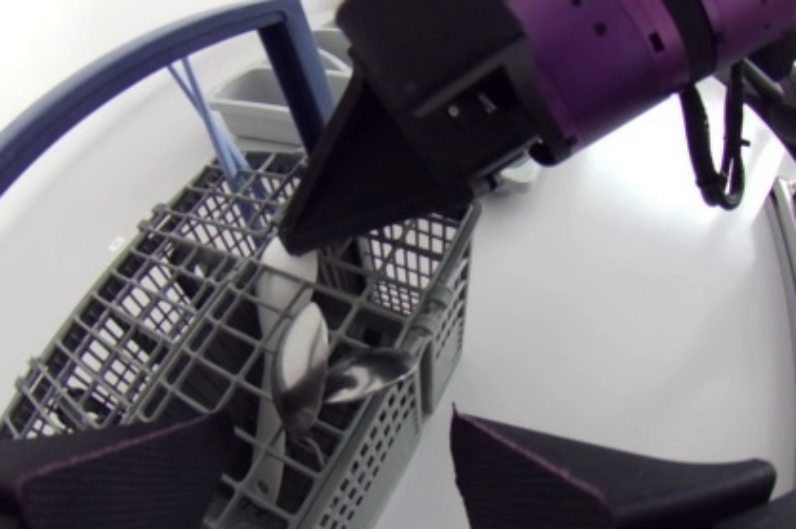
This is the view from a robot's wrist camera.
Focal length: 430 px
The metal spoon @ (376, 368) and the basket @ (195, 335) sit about 70 mm from each other.
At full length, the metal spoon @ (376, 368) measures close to 29 mm.
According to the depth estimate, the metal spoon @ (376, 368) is 132 mm from the camera.
